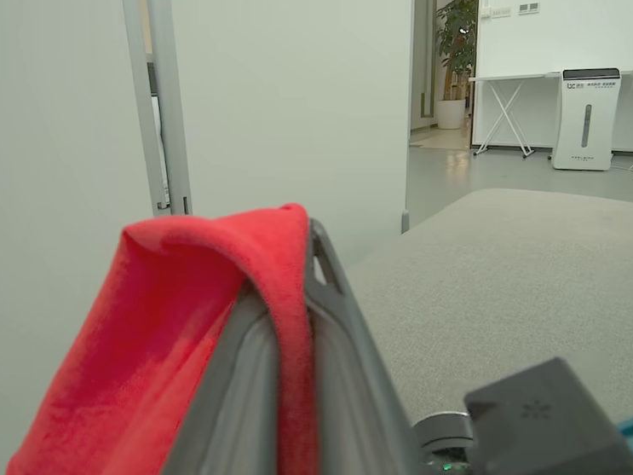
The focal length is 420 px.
The scene depth at pixel (307, 99) is 39.4 inches.
The scene depth at pixel (153, 142) is 27.2 inches.
Between pixel (330, 84) and pixel (34, 95), the object deeper in the scene is pixel (330, 84).
Measured from the camera, the closer of pixel (587, 240) and pixel (492, 27) is pixel (587, 240).
The scene depth at pixel (406, 41) is 52.5 inches.
